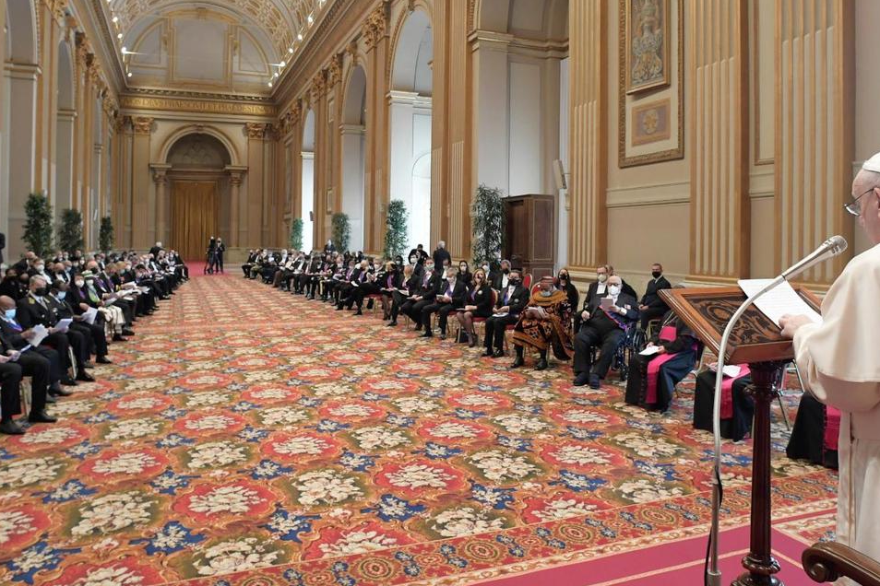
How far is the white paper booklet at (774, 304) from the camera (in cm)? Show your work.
Edges: (738, 280), (821, 318)
Physical size parallel to the image plane ≈ 29.3 cm
Apparent size = sqrt((821 - 738)^2 + (318 - 280)^2) = 91 px
Focal length ≈ 700 px
Distance from the camera = focal length * physical size / apparent size = 700 * 29.3 / 91 = 225.4 cm
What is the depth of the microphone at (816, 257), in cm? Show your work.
Edges: (776, 278), (846, 240)
Physical size parallel to the image plane ≈ 21.9 cm
Apparent size = sqrt((846 - 776)^2 + (278 - 240)^2) = 80 px
Distance from the camera = focal length * physical size / apparent size = 700 * 21.9 / 80 = 191.6 cm
